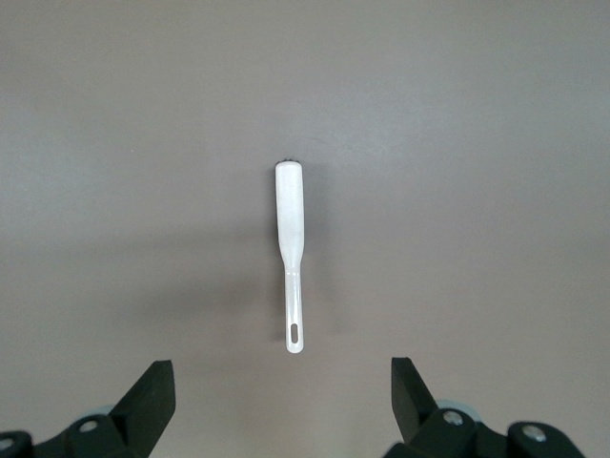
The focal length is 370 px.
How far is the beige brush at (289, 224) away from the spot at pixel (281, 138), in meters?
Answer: 0.138
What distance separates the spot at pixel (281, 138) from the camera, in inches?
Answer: 22.5
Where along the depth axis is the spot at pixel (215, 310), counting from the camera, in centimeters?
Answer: 60.9
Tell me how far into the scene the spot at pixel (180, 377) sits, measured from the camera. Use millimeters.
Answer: 623
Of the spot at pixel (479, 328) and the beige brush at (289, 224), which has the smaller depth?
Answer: beige brush at (289, 224)
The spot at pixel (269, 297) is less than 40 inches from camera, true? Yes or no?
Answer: yes
